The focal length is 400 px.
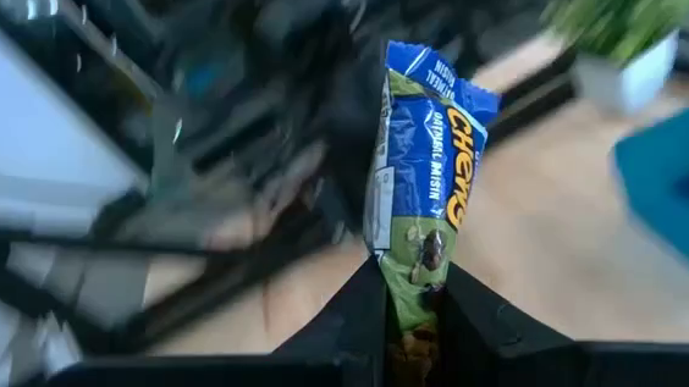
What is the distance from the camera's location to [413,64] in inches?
3.85

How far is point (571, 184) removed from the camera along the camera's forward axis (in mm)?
382

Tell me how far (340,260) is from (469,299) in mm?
384

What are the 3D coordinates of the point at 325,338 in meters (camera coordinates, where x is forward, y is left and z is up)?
(0.062, 0.003, -0.023)

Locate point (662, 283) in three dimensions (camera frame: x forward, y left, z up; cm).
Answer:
(27.7, -23.4, -6.7)

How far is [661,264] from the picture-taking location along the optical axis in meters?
0.287

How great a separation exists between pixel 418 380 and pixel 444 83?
0.225 ft

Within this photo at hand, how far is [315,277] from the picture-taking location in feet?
1.479

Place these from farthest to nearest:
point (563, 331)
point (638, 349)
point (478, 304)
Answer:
point (563, 331) → point (478, 304) → point (638, 349)

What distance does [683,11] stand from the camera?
13.76 inches

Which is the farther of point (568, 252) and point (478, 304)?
point (568, 252)

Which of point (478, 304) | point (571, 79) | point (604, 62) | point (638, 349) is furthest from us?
point (571, 79)

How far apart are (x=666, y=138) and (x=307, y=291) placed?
0.363 metres

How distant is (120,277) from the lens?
0.552 metres

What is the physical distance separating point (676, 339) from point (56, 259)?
22.88 inches

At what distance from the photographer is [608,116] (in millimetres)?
425

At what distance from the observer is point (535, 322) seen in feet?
0.211

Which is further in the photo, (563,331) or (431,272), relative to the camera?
(563,331)

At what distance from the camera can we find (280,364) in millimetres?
35

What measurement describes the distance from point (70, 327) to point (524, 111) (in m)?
0.588

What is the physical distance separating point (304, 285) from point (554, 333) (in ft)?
1.325

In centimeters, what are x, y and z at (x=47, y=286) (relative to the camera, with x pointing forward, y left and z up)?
(44.2, 32.3, -10.1)
